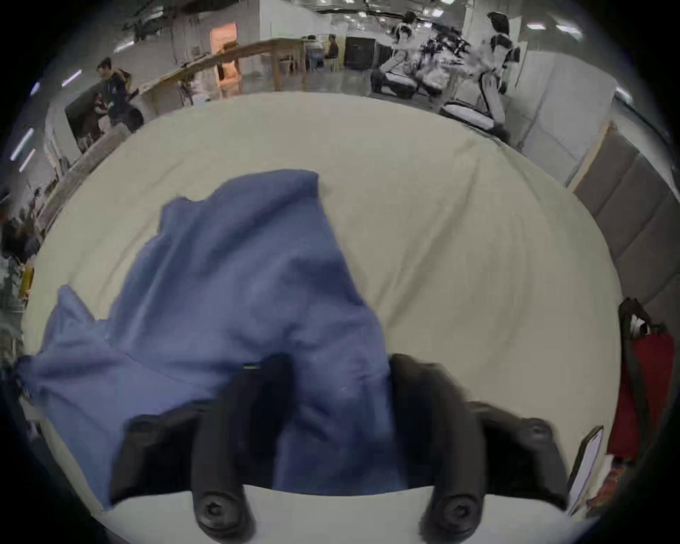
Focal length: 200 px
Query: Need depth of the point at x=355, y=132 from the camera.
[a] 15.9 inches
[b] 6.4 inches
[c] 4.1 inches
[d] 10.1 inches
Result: [d] 10.1 inches
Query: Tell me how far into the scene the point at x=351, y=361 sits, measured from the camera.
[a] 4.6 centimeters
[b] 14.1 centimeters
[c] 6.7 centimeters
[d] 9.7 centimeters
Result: [d] 9.7 centimeters
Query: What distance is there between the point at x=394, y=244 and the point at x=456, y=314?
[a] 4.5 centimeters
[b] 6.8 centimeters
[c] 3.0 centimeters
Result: [b] 6.8 centimeters
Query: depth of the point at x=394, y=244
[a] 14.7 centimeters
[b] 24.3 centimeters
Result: [a] 14.7 centimeters
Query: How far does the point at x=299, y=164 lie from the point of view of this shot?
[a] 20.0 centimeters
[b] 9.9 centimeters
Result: [a] 20.0 centimeters
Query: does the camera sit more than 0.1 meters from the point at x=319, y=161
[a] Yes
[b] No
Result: [a] Yes
